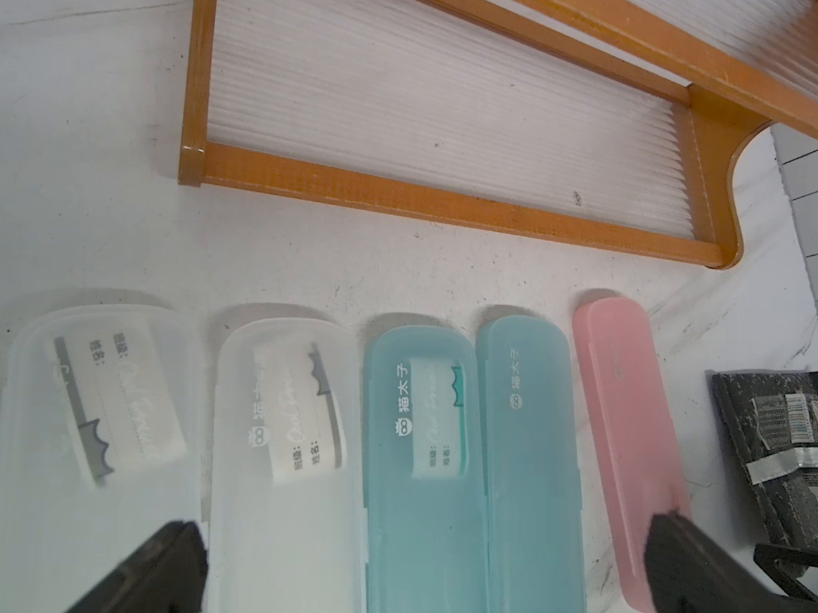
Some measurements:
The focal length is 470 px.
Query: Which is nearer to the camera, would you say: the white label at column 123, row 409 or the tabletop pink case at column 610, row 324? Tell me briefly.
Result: It looks like the white label is nearer.
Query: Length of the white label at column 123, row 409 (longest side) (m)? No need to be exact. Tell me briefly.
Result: Probably 0.07 meters.
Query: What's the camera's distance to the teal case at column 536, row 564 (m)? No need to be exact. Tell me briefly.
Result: Close to 0.30 meters.
